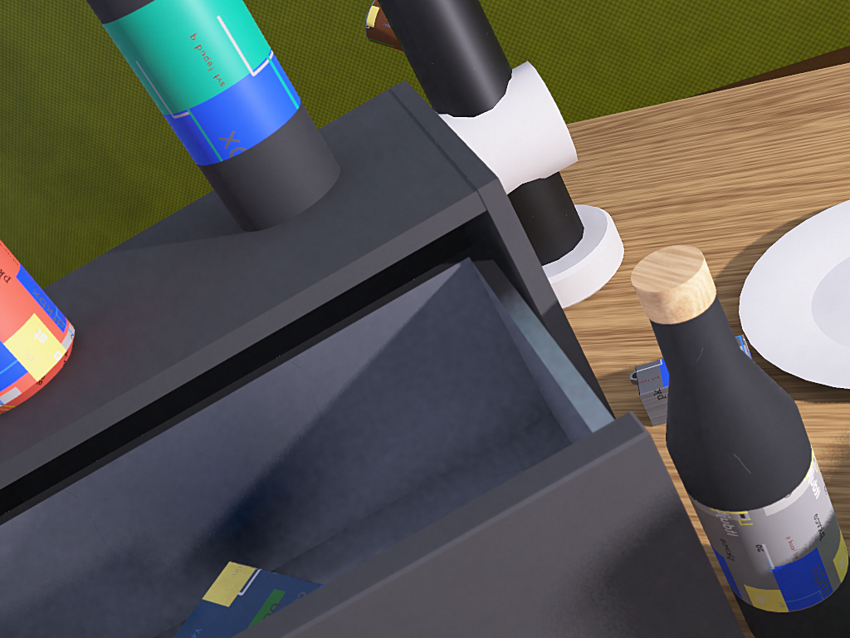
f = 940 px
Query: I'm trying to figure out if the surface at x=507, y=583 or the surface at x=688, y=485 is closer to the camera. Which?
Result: The surface at x=507, y=583 sits closer.
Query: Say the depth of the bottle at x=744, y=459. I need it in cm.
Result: It's about 40.1 cm away.
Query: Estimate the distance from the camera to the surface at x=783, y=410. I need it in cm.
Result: 40.6 cm from the camera.
